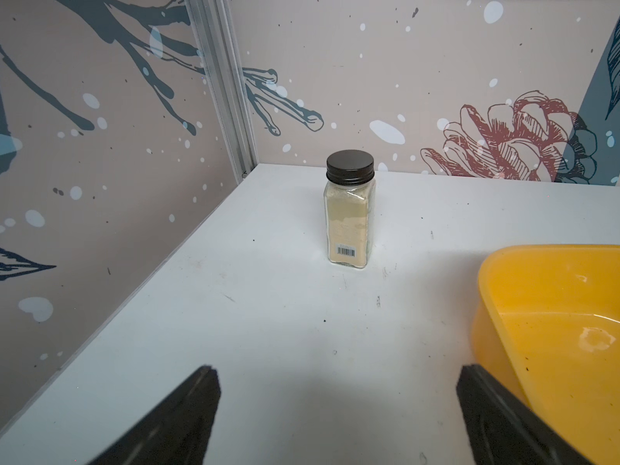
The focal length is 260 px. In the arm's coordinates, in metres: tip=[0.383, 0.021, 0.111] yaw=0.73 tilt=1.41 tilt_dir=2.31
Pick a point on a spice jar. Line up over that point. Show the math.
Spice jar: pixel (350, 175)
Where the gripper would land: (344, 464)
Error right in the picture ≈ 0.008 m
Error up in the picture ≈ 0.148 m
Picture right, in the arm's axes = (cos(yaw), sin(yaw)) = (cos(0.73), sin(0.73)) = (0.745, 0.667)
Picture up, in the arm's axes = (-sin(yaw), cos(yaw)) = (-0.667, 0.745)
Move = error right × picture right + error up × picture up = 0.008 × (0.745, 0.667) + 0.148 × (-0.667, 0.745) = (-0.093, 0.116) m
Target = tip + move = (0.383, 0.021) + (-0.093, 0.116) = (0.290, 0.137) m
Distance to move = √((-0.093)² + 0.116²) = 0.149 m
Lined up to begin with (within 0.02 m)? 0.149 ≥ 0.02, so no
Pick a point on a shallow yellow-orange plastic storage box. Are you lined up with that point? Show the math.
Shallow yellow-orange plastic storage box: pixel (593, 330)
Where the gripper would land: (344, 464)
Error right in the picture ≈ 0.198 m
Error up in the picture ≈ 0.074 m
Picture right, in the arm's axes = (cos(yaw), sin(yaw)) = (cos(0.73), sin(0.73)) = (0.745, 0.667)
Picture up, in the arm's axes = (-sin(yaw), cos(yaw)) = (-0.667, 0.745)
Move = error right × picture right + error up × picture up = 0.198 × (0.745, 0.667) + 0.074 × (-0.667, 0.745) = (0.098, 0.187) m
Target = tip + move = (0.383, 0.021) + (0.098, 0.187) = (0.481, 0.208) m
Distance to move = √(0.098² + 0.187²) = 0.211 m
Lined up (within 0.02 m)? 0.211 ≥ 0.02, so no
